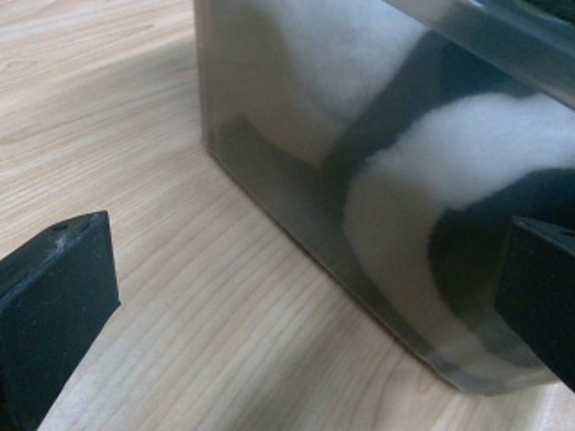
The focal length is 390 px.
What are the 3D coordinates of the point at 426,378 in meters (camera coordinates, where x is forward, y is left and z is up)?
(0.164, -0.058, -0.067)

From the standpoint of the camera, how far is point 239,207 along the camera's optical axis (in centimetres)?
19.9

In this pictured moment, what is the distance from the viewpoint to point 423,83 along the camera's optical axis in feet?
0.36

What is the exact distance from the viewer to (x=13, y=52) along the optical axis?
23.9 centimetres

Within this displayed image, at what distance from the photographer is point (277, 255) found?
0.607 ft

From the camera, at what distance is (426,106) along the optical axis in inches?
4.47

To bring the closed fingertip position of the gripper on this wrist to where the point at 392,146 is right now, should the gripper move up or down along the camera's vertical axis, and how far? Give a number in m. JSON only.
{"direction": "up", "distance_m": 0.030}

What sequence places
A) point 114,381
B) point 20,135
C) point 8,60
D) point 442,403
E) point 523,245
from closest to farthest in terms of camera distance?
point 523,245
point 114,381
point 442,403
point 20,135
point 8,60

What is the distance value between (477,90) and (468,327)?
0.08 m

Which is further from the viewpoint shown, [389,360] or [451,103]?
[389,360]

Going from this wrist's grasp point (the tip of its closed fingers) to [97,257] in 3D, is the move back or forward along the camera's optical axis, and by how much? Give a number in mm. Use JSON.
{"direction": "back", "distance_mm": 30}

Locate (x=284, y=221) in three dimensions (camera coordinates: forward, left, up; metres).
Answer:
(0.190, 0.002, -0.003)

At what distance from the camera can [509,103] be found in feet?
0.27

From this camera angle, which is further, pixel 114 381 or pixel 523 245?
pixel 114 381

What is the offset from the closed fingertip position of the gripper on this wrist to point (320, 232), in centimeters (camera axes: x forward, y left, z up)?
(6.0, -1.1, 0.0)

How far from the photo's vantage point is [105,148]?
0.671ft

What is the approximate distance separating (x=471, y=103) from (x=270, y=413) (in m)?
0.12

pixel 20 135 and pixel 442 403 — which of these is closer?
pixel 442 403

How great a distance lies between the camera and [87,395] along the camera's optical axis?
132mm

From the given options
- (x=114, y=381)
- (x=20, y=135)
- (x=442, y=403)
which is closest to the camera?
(x=114, y=381)

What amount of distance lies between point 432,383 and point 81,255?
146 mm

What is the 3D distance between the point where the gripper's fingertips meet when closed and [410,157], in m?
0.04

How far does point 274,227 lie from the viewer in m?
0.20

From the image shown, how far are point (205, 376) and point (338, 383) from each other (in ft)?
0.17

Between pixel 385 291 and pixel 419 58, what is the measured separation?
0.10 m

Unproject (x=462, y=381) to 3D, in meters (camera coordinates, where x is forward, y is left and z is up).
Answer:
(0.156, -0.069, -0.065)

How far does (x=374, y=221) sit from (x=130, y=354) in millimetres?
105
